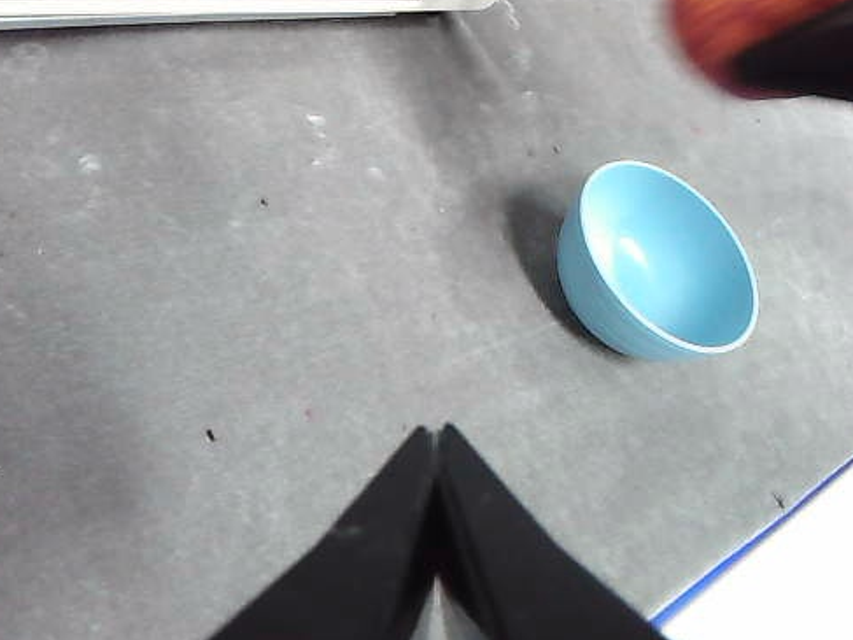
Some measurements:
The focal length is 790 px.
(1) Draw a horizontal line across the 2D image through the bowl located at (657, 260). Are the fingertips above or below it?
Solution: The fingertips appear below the bowl located at (657, 260) in the 2D image.
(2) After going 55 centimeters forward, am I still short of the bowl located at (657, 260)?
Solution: no
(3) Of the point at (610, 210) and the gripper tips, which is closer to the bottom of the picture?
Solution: The gripper tips are nearer the bottom of the picture than the point at (610, 210).
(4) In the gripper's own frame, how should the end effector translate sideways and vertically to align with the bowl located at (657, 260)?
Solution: The sideways and vertical offset from the gripper's axis to the bowl located at (657, 260) is 13.6 centimeters to the right and 10.5 centimeters down.
